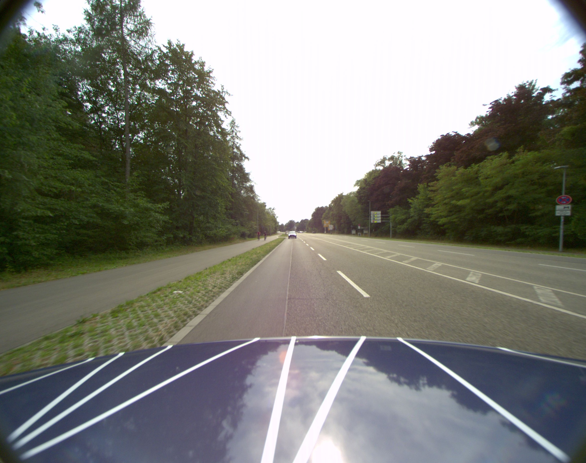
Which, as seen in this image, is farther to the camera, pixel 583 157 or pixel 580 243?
pixel 583 157

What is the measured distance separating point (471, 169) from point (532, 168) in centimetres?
412

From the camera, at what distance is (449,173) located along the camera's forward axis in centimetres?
2137

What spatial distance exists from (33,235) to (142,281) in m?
4.53

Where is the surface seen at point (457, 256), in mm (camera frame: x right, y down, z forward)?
(9192, 1282, 11596)

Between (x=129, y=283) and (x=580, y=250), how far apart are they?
79.1 ft

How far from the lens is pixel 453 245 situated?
61.2 feet

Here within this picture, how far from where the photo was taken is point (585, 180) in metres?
13.9

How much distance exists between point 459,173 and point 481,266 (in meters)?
14.6

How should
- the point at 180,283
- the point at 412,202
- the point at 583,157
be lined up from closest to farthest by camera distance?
the point at 180,283 → the point at 583,157 → the point at 412,202

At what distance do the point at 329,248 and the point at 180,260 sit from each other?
448 inches

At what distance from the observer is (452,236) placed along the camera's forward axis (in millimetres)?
24282

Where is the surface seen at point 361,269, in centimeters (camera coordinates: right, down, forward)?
(278, 146, 852)

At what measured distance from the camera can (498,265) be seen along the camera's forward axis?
8771 millimetres

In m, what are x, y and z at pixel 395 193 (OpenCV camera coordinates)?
(17.95, -7.17, 36.32)

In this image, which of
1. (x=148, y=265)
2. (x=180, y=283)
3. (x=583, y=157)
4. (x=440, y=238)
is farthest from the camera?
(x=440, y=238)

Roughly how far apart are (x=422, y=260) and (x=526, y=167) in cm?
1167

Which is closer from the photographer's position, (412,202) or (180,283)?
(180,283)

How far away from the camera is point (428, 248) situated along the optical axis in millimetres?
16286

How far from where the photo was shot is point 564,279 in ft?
20.6

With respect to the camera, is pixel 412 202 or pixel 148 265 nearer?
pixel 148 265

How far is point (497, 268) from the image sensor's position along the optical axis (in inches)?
311

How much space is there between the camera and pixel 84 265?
904cm
